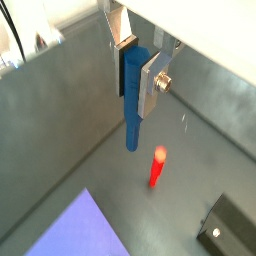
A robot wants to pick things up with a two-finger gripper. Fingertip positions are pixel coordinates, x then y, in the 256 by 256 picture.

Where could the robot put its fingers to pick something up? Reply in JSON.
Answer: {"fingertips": [[147, 160], [167, 171]]}

